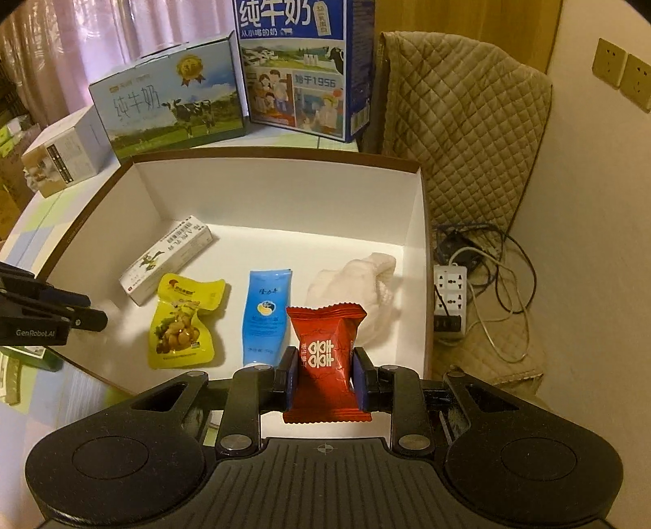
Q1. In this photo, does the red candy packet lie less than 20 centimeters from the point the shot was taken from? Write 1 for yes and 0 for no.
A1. 1

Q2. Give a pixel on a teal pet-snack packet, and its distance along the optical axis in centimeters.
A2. Not in frame

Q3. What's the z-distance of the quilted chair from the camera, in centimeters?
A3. 55.3

